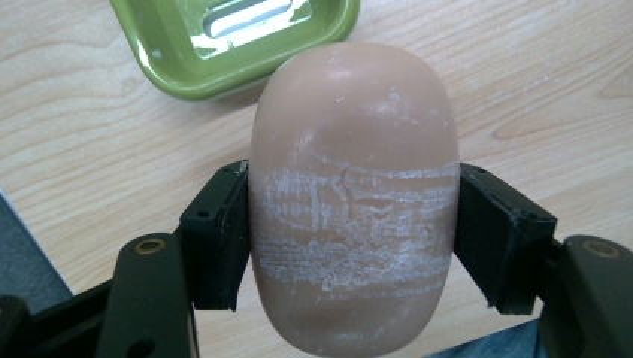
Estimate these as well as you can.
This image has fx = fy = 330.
est. distance point x=426, y=246 to point x=217, y=303 (inches):
1.9
est. distance point x=199, y=149 to point x=320, y=300 (inches):
5.0
est. distance point x=279, y=73 to point x=327, y=140 (inches):
0.9
point x=279, y=73 z distance from camera (inches):
3.0
farther from viewpoint point x=199, y=149 vs point x=320, y=300:
point x=199, y=149
point x=217, y=303 camera distance (inches):
2.8
